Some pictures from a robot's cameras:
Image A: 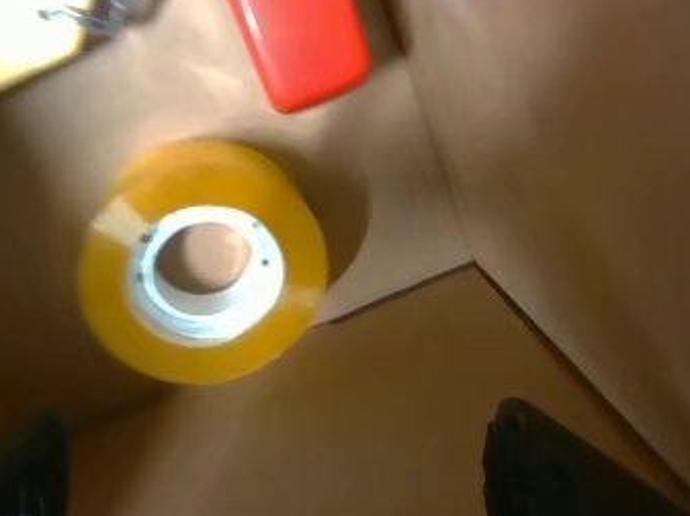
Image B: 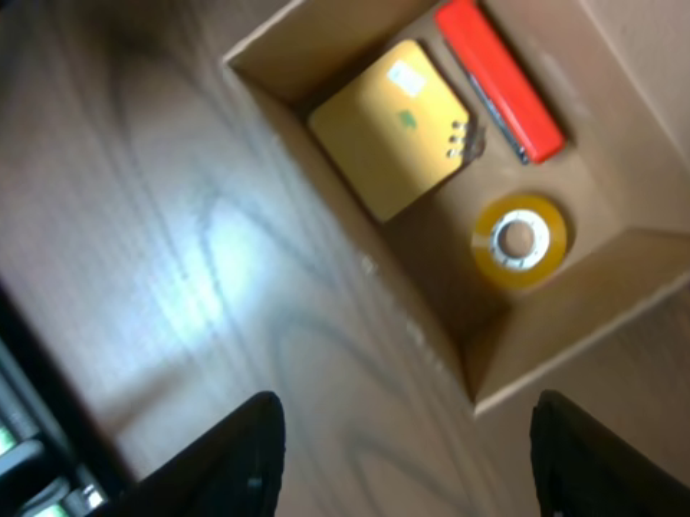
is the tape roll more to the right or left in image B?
Right.
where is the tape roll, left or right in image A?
Left.
